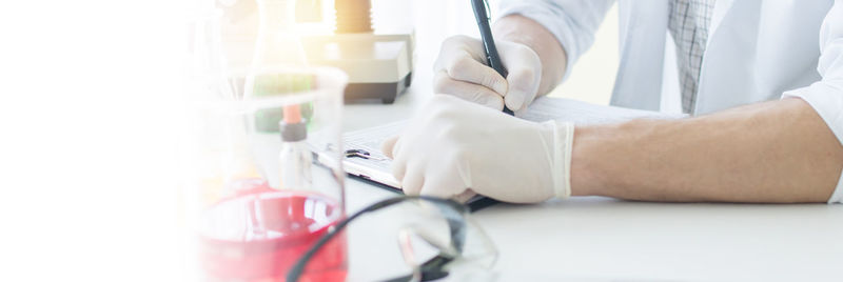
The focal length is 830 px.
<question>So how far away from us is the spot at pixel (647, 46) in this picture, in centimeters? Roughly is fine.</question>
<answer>The spot at pixel (647, 46) sits about 116 cm away.</answer>
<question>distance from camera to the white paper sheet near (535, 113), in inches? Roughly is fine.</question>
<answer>I'd estimate 34 in.</answer>
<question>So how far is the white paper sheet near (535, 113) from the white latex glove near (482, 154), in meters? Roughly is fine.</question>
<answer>I get 0.27 m.</answer>
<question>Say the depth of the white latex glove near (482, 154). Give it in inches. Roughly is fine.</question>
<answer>The camera is 24 in from the white latex glove near (482, 154).</answer>
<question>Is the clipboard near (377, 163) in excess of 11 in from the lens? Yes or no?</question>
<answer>Yes</answer>
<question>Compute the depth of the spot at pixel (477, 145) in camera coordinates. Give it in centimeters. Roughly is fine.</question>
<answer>Maybe 61 cm.</answer>
